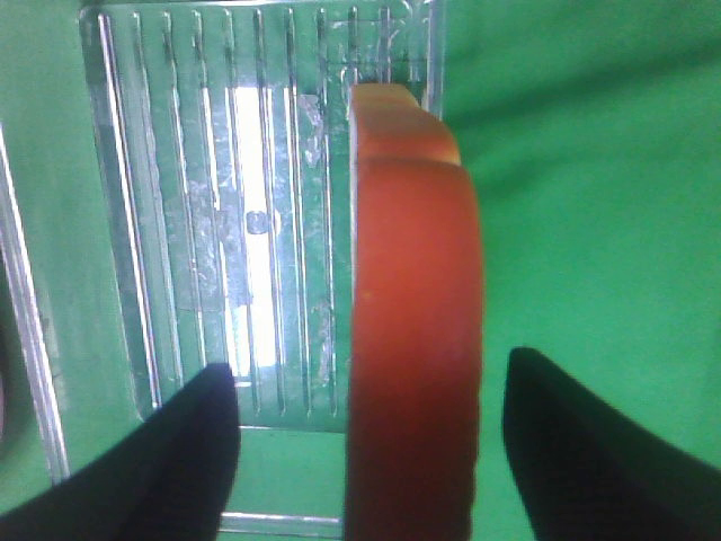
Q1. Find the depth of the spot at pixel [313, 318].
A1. 23.0 cm.

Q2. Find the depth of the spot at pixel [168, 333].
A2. 23.8 cm.

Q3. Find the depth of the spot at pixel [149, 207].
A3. 22.2 cm.

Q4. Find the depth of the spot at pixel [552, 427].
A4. 9.1 cm.

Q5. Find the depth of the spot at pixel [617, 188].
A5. 20.6 cm.

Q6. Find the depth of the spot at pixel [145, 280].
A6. 23.1 cm.

